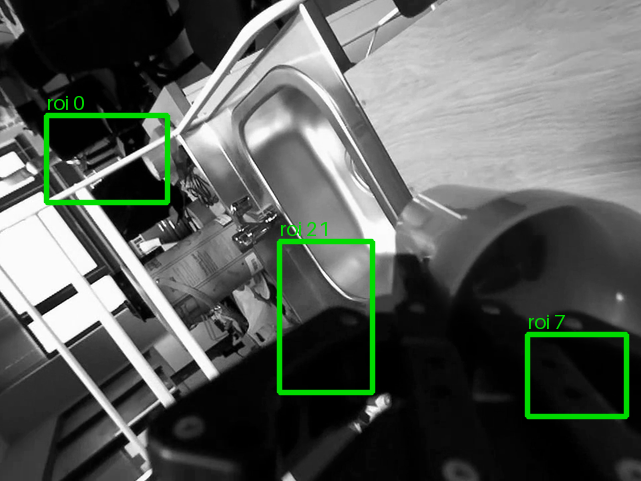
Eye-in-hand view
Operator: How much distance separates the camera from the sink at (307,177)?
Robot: 31.3 inches
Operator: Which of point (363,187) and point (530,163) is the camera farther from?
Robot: Point (363,187)
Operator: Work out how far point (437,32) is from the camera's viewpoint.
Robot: 17.1 inches
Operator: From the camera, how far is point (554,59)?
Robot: 14.5 inches
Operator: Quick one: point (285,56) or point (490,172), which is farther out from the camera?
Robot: Point (285,56)
